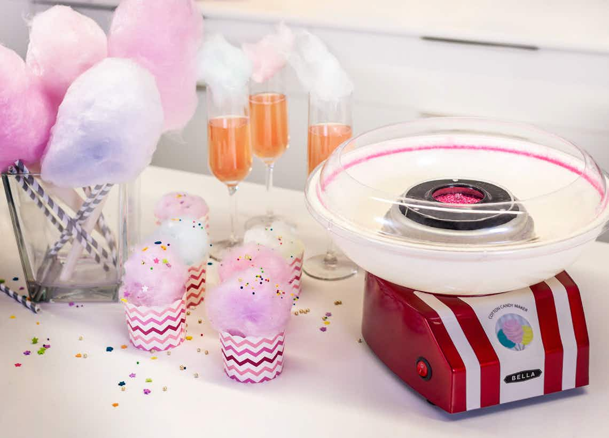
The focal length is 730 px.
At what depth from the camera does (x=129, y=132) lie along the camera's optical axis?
3.31 ft

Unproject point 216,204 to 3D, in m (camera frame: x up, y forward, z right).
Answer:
(0.03, 1.64, -0.20)

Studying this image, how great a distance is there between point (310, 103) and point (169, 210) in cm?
32

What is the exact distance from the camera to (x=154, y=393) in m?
1.01

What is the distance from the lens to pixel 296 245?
1246 mm

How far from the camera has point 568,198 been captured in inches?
38.7

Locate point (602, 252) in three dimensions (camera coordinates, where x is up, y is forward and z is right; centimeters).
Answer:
(-7, 142, 58)

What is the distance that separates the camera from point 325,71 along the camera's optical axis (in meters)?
1.30

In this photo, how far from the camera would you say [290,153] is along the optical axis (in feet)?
7.38

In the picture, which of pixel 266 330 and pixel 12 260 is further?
pixel 12 260

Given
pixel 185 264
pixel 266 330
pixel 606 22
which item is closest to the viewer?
pixel 266 330

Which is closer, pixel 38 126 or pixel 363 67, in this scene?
pixel 38 126

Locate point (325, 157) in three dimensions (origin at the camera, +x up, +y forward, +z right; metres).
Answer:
(0.11, 1.35, 0.04)

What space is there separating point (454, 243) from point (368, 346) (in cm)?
27

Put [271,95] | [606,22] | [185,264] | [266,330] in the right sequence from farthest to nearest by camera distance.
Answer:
[606,22], [271,95], [185,264], [266,330]

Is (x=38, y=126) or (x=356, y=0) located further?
(x=356, y=0)

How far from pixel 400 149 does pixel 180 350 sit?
0.48 metres

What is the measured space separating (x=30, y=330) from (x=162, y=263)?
269 millimetres

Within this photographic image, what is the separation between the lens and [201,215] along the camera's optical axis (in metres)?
1.33

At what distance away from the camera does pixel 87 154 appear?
101 centimetres

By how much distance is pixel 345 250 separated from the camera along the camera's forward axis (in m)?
1.01

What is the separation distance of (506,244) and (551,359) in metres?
0.18

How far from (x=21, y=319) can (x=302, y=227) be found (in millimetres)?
597
